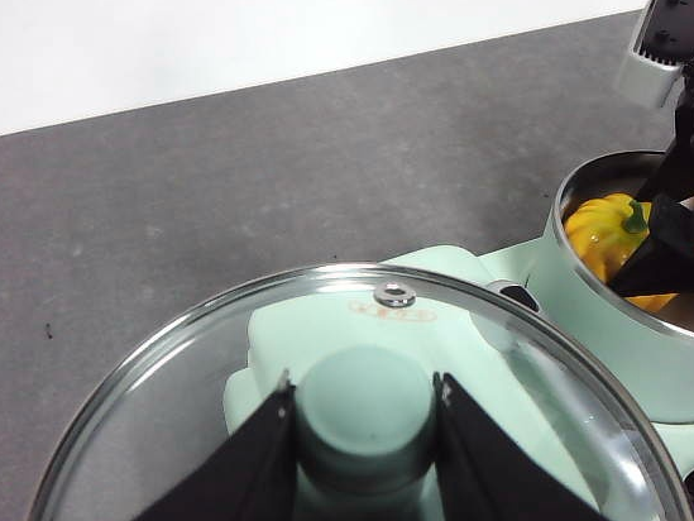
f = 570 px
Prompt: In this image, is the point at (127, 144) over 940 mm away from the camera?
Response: no

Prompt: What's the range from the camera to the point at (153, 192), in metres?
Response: 0.559 m

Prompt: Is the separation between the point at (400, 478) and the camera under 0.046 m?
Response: no

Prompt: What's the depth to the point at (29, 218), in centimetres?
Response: 53.3 cm

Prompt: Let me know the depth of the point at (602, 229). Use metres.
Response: 0.349 m

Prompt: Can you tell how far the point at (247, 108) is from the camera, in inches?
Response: 25.9 in

